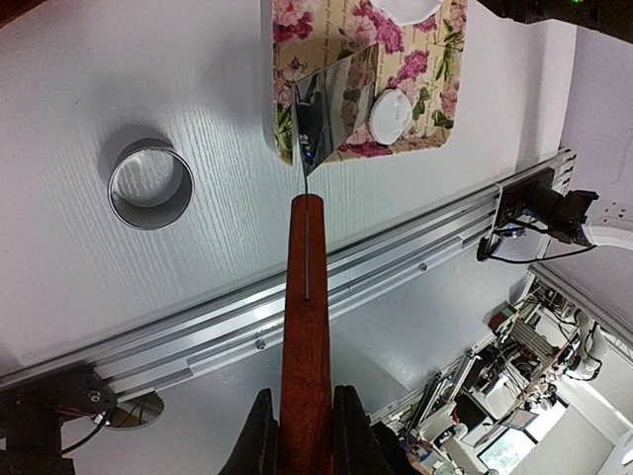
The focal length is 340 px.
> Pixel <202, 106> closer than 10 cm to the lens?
no
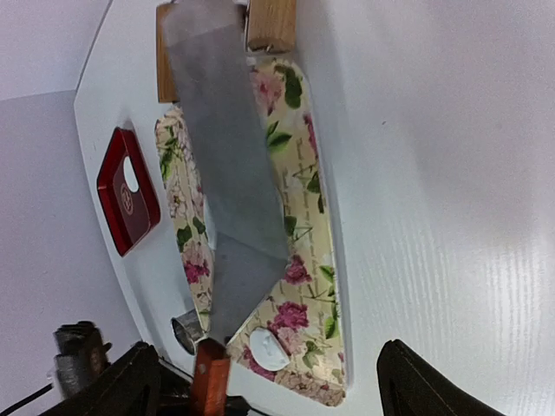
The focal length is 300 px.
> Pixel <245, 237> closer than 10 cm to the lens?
no
